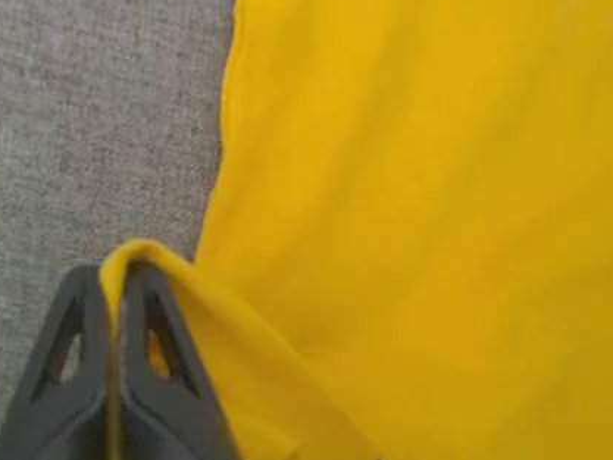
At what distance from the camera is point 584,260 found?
180mm

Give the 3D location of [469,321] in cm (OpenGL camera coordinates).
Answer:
(3.1, -1.8, -15.9)

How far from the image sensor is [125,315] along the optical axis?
89mm

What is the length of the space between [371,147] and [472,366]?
47 millimetres

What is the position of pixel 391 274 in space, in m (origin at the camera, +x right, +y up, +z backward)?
(0.016, -0.008, -0.151)

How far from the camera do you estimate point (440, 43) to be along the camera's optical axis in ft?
0.548

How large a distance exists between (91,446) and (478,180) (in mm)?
113

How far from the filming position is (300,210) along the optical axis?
0.139 metres

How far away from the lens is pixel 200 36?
139 millimetres

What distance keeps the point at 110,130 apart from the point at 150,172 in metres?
0.011

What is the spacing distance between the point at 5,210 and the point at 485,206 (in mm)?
102

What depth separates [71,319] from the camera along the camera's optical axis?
0.288ft

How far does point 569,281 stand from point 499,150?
0.106ft

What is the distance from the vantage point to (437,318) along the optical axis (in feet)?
0.509

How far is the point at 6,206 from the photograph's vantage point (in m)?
0.115

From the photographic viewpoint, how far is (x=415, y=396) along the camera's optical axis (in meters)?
0.148

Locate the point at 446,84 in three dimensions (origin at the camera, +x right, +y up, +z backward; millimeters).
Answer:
(29, 32, -166)

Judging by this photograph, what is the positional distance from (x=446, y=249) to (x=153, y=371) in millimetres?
92
